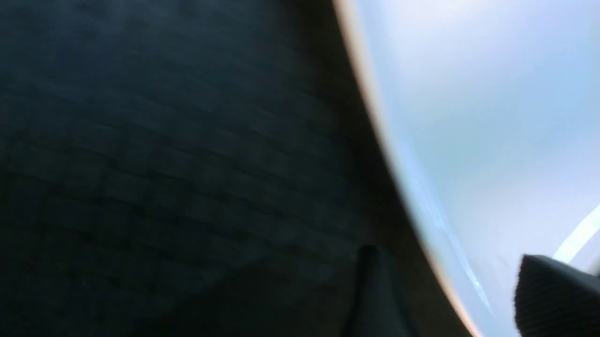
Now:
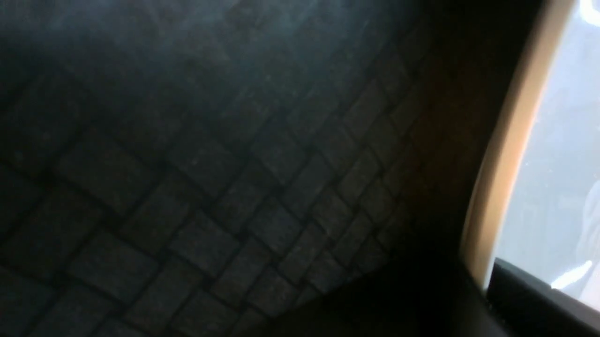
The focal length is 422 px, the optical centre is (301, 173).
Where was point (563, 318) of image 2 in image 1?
on the gripper
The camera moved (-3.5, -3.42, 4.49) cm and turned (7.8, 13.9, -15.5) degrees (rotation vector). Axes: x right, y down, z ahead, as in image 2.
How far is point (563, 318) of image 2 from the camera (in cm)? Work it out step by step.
Match in image 1: it moves with the camera, so can't triangulate
Estimated depth ≈ 7.8 cm
